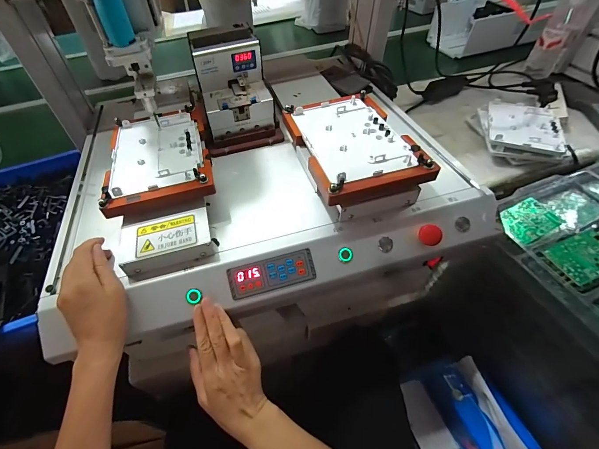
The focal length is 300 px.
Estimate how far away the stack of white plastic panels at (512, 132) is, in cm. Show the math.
Edge pixels: (468, 123), (565, 139)
True size ≈ 23.1 cm
Size in the image = √((565 − 468)² + (139 − 123)²) = 98 px
Distance from the camera = focal length × true size / size in the image = 300 × 23.1 / 98 = 70.7 cm
